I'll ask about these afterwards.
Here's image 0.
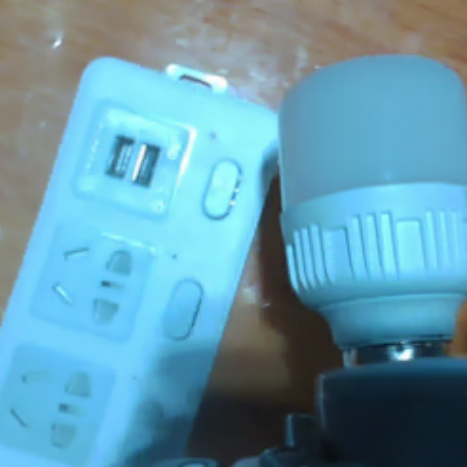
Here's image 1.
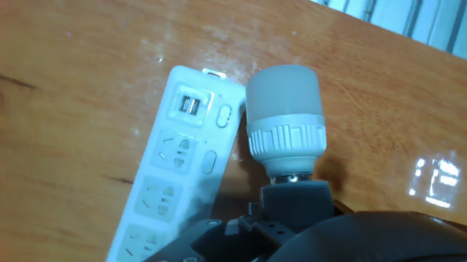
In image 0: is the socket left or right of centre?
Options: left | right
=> left
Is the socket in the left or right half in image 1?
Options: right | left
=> left
